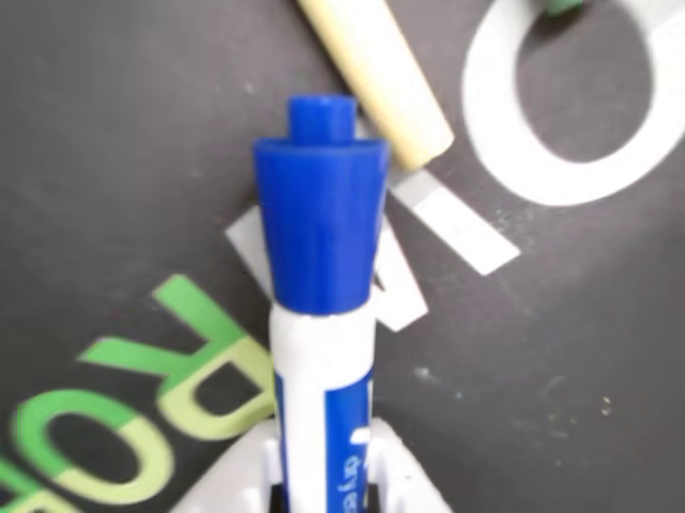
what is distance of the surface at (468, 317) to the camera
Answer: 79 mm
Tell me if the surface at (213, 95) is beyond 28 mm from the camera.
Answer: Yes
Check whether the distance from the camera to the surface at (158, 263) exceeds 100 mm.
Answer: No
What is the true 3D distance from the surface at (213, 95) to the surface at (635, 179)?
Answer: 75 mm
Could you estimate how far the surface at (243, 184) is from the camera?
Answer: 68 mm
